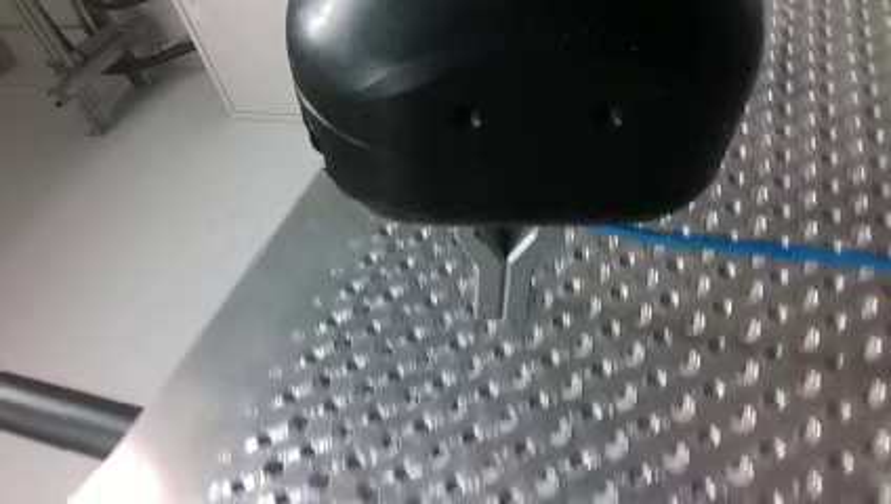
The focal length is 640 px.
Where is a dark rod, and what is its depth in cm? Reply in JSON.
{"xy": [53, 414], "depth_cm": 31.8}
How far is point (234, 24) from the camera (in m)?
1.533
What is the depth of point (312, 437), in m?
0.250
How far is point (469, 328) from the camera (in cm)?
27.3
